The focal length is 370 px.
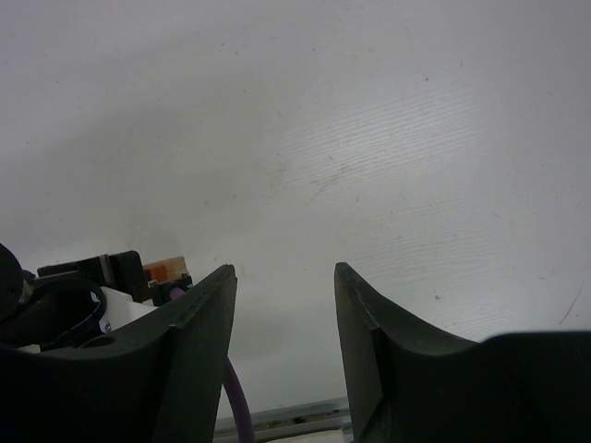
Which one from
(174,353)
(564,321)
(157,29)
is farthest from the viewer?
(157,29)

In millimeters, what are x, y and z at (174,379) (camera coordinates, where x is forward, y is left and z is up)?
(76, 26, -33)

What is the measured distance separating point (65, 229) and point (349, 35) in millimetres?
391

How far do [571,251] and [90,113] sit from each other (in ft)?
1.775

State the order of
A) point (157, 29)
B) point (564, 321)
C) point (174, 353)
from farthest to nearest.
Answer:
point (157, 29) > point (564, 321) > point (174, 353)

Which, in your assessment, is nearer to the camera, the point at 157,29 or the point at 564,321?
the point at 564,321

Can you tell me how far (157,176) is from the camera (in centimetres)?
41.2

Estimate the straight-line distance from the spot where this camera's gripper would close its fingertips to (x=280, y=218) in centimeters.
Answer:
24.8

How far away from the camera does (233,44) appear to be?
40.2 cm

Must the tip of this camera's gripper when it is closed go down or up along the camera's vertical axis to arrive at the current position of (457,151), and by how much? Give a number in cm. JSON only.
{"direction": "up", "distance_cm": 9.4}

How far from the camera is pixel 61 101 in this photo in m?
0.427

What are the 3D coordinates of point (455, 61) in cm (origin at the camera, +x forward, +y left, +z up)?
(37.3, -16.4, 16.8)

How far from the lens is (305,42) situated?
0.392 m

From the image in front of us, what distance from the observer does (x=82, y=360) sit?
0.045m

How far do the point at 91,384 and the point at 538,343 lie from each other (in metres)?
0.053

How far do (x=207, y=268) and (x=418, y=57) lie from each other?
31.9cm

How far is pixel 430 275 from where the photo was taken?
37.7cm

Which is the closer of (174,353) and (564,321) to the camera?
(174,353)

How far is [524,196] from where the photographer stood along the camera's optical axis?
0.365 meters

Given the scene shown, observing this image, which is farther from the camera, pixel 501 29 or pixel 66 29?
pixel 66 29

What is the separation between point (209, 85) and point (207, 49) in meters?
0.041

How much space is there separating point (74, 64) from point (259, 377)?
0.420m

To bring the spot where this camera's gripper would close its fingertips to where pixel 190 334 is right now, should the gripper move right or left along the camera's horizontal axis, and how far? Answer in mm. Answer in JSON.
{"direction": "left", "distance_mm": 21}

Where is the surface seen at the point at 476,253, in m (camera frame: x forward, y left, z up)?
(0.371, -0.183, -0.030)

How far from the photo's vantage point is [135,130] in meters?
0.415

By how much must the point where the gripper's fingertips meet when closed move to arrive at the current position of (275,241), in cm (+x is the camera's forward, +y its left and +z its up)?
(24.7, 1.8, 0.1)

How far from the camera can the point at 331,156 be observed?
389mm
